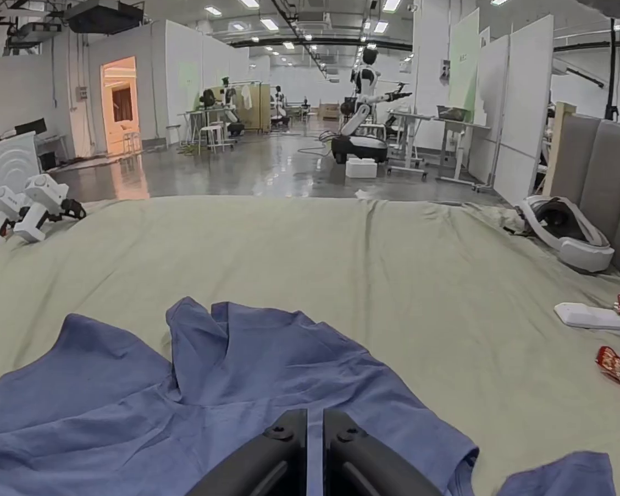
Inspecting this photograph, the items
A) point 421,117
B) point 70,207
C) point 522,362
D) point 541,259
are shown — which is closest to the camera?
point 522,362

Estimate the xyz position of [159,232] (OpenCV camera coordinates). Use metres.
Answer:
(-0.338, -0.042, 0.657)

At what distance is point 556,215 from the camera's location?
656mm

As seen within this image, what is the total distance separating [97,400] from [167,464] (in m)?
0.116

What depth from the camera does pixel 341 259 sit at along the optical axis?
21.15 inches

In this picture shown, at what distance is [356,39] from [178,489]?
7637 mm

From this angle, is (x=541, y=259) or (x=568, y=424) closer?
(x=568, y=424)

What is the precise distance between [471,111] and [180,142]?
5.598m

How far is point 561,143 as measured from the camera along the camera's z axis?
2.382 feet

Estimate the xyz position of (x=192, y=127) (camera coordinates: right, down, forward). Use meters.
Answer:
(-2.488, -2.604, 6.126)

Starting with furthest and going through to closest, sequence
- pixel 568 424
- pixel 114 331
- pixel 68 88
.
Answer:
pixel 68 88, pixel 114 331, pixel 568 424

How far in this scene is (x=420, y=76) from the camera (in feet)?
16.180

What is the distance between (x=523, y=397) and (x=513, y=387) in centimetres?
1.6

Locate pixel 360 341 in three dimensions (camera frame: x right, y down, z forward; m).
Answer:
(0.060, 0.108, 0.351)

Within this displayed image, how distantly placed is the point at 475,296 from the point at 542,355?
0.466ft

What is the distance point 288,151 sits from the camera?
16.025 feet

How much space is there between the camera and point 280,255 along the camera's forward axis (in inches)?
21.60

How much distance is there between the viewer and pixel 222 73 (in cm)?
646.4

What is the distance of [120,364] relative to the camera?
0.297 meters

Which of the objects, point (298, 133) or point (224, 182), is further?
point (298, 133)

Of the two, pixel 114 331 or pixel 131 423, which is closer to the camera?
pixel 131 423

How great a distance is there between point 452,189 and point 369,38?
4920 millimetres

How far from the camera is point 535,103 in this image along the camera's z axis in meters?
1.992
